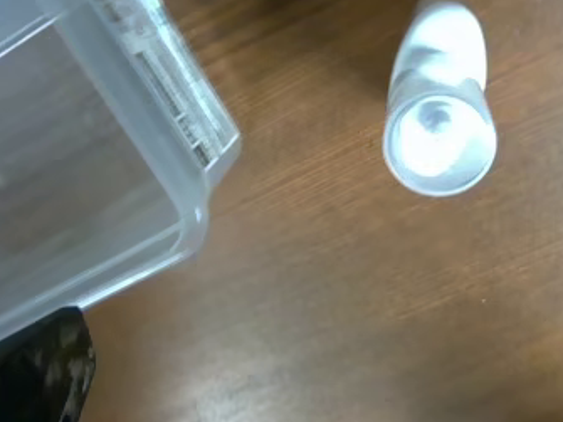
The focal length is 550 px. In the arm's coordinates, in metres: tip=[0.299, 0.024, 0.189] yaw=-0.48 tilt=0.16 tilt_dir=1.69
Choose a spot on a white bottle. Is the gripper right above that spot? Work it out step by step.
White bottle: pixel (439, 106)
Spot straight below the gripper: (390, 94)
Gap right in the image ≈ 0.017 m
Gap up in the image ≈ 0.027 m (measured in the arm's xy plane; from this camera angle, the point appears below the landing spot)
Image right, in the arm's axes = (cos(yaw), sin(yaw)) = (cos(-0.48), sin(-0.48)) = (0.887, -0.462)
Image up, in the arm's axes = (-sin(yaw), cos(yaw)) = (0.462, 0.887)
Move = gap right × image right + gap up × image up = 0.017 × (0.887, -0.462) + 0.027 × (0.462, 0.887) = (0.028, 0.016) m
Target = tip + move = (0.299, 0.024) + (0.028, 0.016) = (0.327, 0.040) m
Length of the move = √(0.028² + 0.016²) = 0.032 m
Lined up (within 0.02 m)? 0.032 ≥ 0.02, so no
